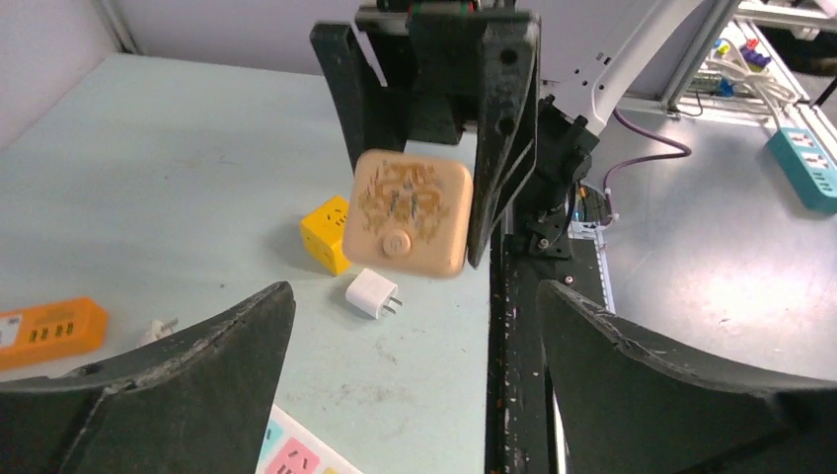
Quick one, camera's view: which side of the white charger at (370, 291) is farther from the gripper, right or left?
=> left
As the camera sees it, are both 'the gripper isn't right of the white charger' and 'the white charger isn't left of the gripper' true?
=> no
